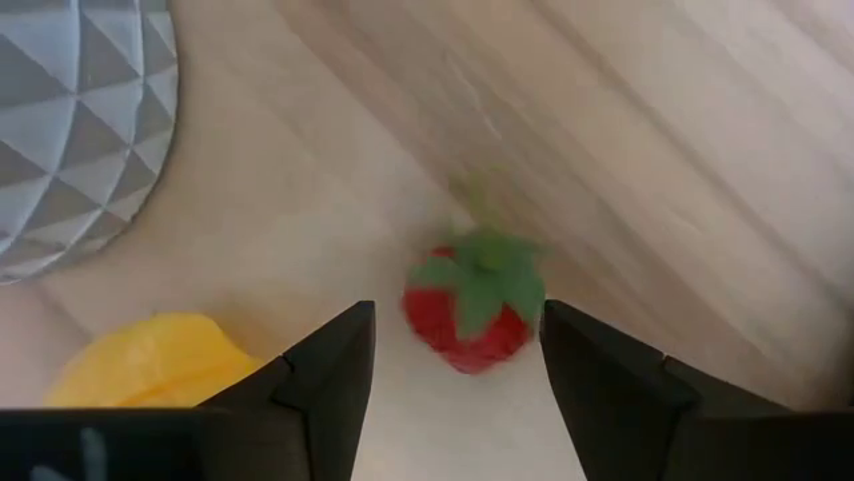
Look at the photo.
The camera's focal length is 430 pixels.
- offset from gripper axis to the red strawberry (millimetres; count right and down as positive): (3, -6)
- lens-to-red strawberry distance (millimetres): 110
